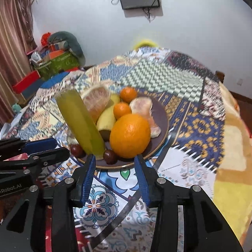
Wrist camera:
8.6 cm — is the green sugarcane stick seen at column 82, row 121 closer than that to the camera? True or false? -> False.
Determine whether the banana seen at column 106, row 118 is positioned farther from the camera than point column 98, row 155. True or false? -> True.
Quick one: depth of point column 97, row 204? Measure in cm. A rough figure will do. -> The camera is 13 cm from point column 97, row 204.
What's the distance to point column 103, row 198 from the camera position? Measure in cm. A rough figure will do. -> It's roughly 14 cm from the lens.
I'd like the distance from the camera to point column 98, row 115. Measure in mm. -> 209 mm.
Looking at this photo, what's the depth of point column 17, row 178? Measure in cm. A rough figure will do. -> Around 6 cm.
